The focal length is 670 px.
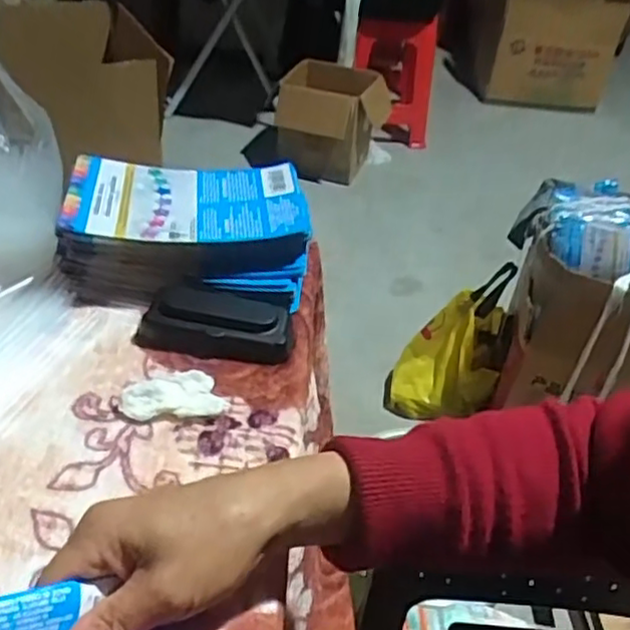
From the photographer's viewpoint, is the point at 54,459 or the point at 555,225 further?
the point at 555,225

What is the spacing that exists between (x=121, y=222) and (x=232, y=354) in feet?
0.435

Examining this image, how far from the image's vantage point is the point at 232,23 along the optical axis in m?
2.080

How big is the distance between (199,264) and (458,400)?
1.111 metres

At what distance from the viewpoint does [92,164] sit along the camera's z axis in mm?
538

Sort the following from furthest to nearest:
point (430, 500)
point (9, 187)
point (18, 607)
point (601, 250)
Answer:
point (601, 250) → point (9, 187) → point (430, 500) → point (18, 607)

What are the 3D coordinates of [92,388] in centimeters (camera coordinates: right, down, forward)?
(-14.9, 4.9, 44.7)

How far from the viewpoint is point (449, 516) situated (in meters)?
0.351

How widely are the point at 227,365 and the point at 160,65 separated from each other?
1175 millimetres

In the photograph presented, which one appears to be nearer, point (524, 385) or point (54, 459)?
point (54, 459)

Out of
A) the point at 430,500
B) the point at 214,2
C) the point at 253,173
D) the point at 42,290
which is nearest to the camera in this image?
the point at 430,500

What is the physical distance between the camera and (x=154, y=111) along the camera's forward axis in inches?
59.24

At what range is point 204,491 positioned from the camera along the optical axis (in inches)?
12.25

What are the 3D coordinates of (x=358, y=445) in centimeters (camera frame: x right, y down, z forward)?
(2.3, 6.9, 35.3)

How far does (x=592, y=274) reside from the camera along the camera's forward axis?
1.210m

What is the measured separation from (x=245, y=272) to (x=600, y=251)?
0.912m

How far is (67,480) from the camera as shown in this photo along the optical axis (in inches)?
15.45

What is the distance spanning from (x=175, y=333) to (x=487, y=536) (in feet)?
0.822

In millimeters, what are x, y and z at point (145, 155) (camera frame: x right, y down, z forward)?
(-411, -387, 1624)

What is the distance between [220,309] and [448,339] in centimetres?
107.2

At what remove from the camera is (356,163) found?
97.43 inches

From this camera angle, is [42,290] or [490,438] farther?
[42,290]

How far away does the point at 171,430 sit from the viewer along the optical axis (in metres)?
0.423
